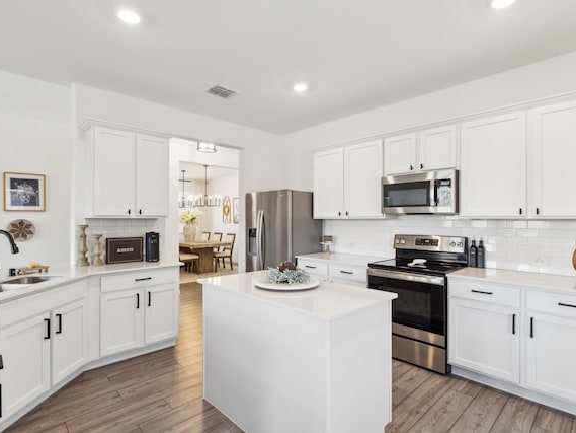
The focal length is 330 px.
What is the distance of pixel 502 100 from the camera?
3.10 m

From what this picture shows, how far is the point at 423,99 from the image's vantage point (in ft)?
12.1

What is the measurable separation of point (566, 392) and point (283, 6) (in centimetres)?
327

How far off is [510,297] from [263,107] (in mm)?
3171

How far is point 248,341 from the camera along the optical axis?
2096 millimetres

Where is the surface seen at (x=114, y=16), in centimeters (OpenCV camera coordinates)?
(-117, -135, 223)

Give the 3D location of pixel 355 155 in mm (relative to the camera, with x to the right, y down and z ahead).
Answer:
(821, -736, 4019)

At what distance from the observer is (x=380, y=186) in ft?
12.5

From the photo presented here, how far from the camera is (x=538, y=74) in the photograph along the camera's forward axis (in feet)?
9.57

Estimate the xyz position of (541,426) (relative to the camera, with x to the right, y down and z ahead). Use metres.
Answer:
(1.70, 1.41, 2.23)

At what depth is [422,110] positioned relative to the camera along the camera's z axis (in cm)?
369

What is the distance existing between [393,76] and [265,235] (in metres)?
2.39

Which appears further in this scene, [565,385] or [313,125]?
[313,125]

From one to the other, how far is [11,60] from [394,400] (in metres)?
4.23

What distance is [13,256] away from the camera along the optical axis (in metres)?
4.49

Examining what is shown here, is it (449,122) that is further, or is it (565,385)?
(449,122)

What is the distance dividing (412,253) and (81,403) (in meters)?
3.35

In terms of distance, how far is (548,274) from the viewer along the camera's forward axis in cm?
285

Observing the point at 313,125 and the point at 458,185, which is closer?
the point at 458,185

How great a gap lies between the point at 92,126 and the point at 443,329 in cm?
376

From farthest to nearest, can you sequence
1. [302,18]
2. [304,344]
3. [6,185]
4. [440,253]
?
1. [6,185]
2. [440,253]
3. [302,18]
4. [304,344]

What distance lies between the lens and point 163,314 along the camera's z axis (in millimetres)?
3441

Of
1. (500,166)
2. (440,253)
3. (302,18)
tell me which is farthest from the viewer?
(440,253)
